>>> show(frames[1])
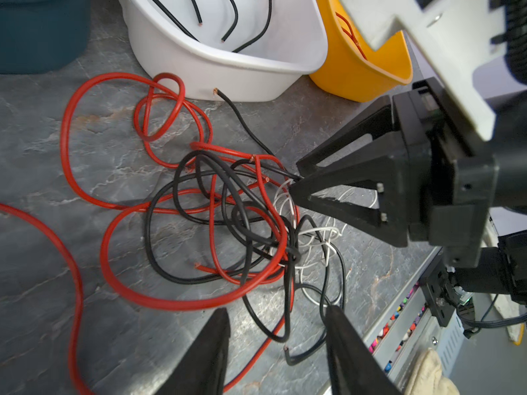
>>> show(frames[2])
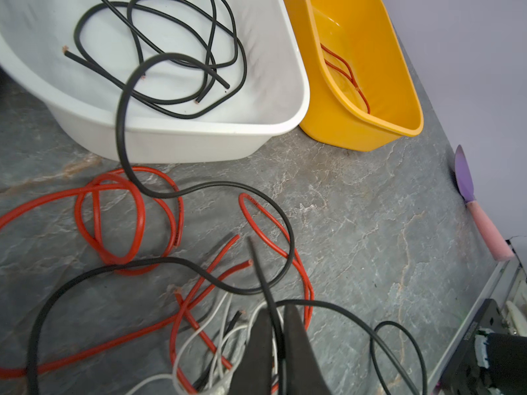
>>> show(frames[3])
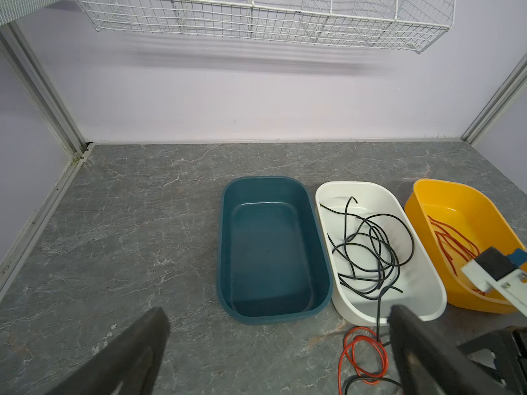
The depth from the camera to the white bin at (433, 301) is 31.8 cm.
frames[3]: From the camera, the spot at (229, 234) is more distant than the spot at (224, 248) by 5.5 cm.
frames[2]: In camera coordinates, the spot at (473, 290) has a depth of 32.1 cm.
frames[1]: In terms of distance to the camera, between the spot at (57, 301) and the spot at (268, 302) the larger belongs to the spot at (268, 302).
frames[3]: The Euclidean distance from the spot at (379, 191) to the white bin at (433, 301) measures 20.0 cm.
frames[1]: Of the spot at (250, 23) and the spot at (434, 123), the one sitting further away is the spot at (250, 23).
